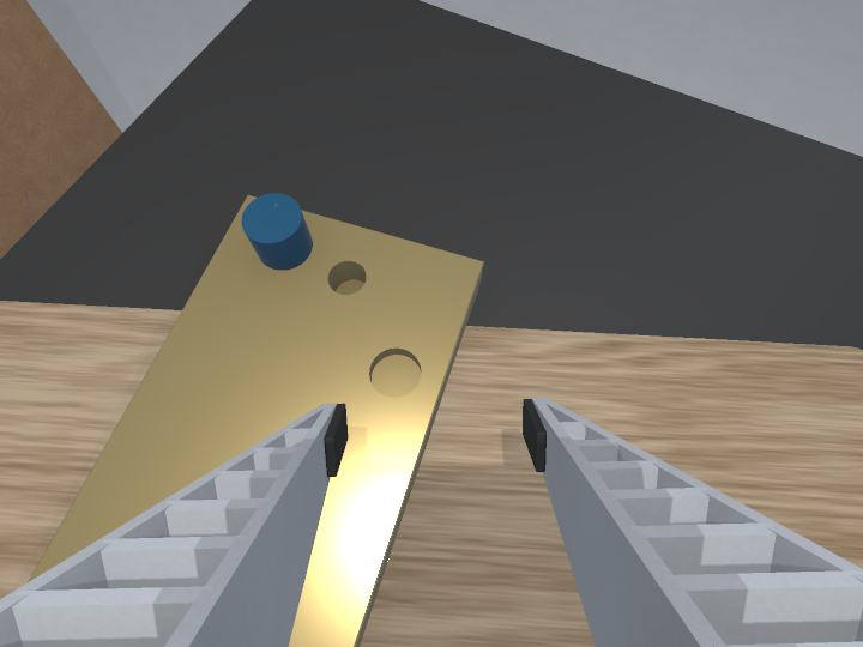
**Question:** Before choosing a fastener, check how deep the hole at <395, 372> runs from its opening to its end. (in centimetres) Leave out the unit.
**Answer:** 0.7

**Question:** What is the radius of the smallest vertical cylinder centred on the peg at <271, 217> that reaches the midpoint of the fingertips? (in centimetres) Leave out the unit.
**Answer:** 9.9

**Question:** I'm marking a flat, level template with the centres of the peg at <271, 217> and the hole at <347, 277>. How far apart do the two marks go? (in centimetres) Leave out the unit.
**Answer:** 2.9

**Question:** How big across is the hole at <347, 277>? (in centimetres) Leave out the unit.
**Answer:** 1.5

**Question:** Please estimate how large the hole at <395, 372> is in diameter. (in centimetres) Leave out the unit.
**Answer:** 1.8

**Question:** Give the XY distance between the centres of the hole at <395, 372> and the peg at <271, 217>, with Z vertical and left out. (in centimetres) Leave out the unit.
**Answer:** 6.8

